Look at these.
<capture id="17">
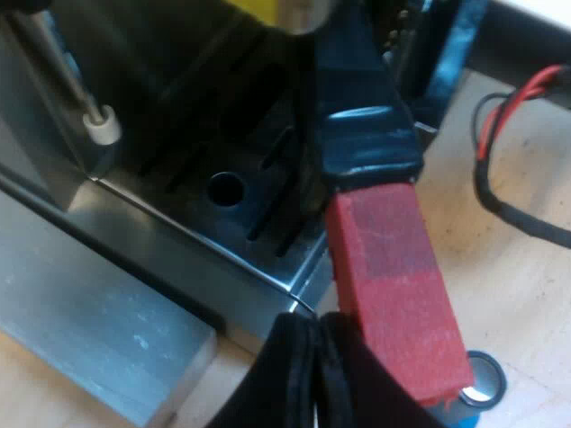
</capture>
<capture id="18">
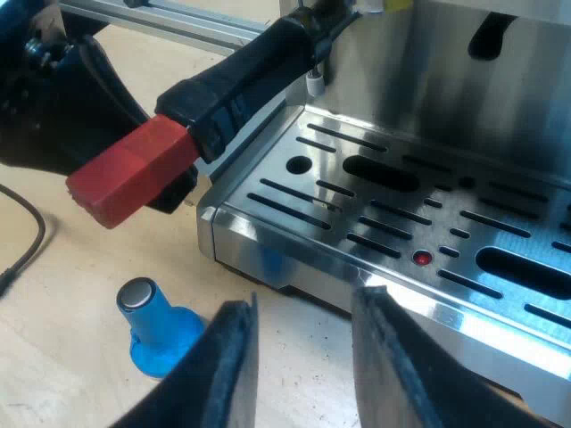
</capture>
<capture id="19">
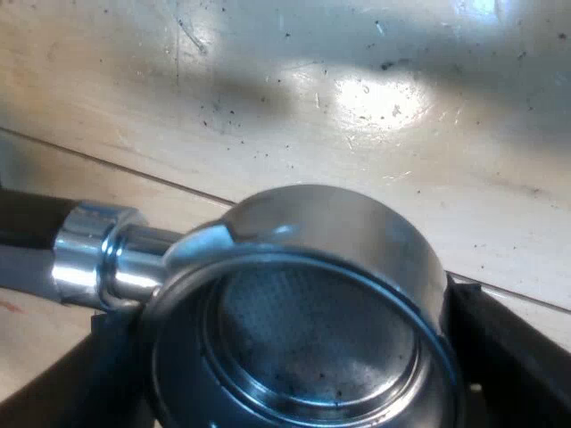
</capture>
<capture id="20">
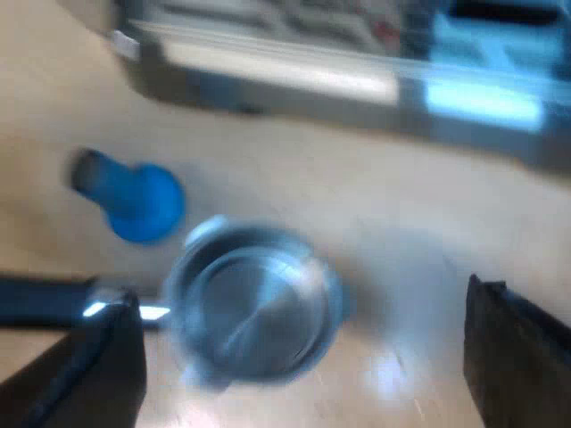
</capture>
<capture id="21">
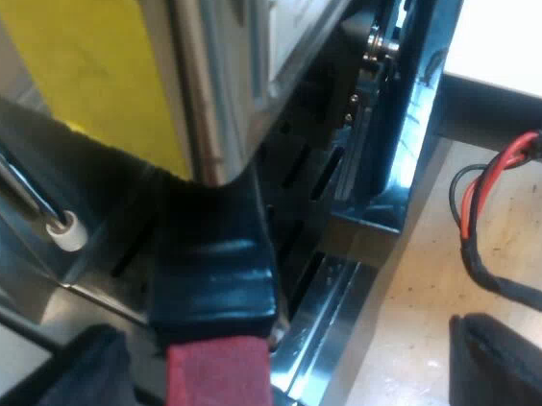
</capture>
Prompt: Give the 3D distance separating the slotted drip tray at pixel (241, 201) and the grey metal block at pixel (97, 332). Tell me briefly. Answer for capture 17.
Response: I'd say 3.5 inches.

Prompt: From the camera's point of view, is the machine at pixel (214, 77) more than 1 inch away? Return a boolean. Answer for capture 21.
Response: True

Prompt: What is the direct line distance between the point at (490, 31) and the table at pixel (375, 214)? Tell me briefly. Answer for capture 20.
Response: I get 4.4 inches.

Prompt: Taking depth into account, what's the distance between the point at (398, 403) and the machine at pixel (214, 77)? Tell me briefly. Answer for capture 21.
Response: 10.2 inches or so.

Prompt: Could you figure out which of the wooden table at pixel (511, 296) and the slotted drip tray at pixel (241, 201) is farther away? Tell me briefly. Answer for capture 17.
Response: The wooden table is more distant.

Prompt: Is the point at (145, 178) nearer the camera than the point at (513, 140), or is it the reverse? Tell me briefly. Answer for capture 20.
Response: The point at (513, 140) is closer to the camera.

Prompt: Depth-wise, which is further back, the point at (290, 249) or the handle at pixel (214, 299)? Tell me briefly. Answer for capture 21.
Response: That's the point at (290, 249).

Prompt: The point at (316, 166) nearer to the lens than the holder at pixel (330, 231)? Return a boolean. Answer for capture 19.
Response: False

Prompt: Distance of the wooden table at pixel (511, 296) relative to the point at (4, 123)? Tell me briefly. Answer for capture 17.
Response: I'd say 10.9 inches.

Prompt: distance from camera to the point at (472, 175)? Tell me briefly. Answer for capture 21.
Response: 14.4 inches, roughly.

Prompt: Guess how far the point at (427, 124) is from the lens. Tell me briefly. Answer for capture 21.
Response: It's about 5.9 inches away.

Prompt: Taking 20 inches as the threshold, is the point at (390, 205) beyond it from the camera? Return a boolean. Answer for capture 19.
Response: False

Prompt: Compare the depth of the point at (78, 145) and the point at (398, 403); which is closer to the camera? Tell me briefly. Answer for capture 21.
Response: Should be the point at (78, 145).

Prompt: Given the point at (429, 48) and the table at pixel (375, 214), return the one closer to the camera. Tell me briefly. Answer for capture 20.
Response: Pretty sure it's the point at (429, 48).

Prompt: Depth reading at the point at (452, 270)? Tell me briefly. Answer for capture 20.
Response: Depth: 11.8 inches.

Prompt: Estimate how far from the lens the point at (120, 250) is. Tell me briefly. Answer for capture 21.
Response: About 10.9 inches from the camera.

